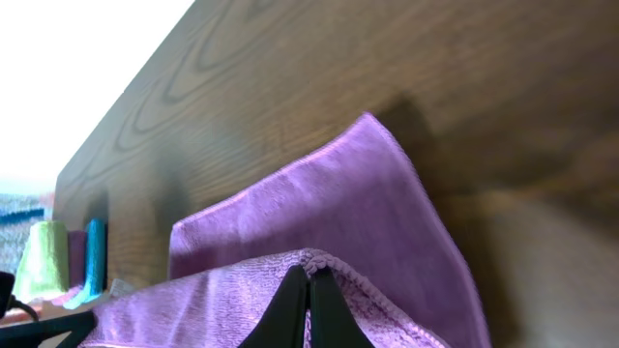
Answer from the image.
- Depth of the point at (602, 189) from the viewer? In inches, please.
- 4.8 inches
- Depth to the point at (149, 257), please. In inches, please.
- 15.7 inches
- what is distance of the point at (406, 210) to the camera
In inches, please.
- 6.7 inches
- Can you tell how far the point at (169, 60) is from the camera? In inches, please.
- 17.5 inches
- Need the closer of the point at (436, 158) and the point at (44, 175) to the camera.
- The point at (436, 158)
- Can you tell if the point at (29, 247) is more than 14 inches away from the camera?
- Yes
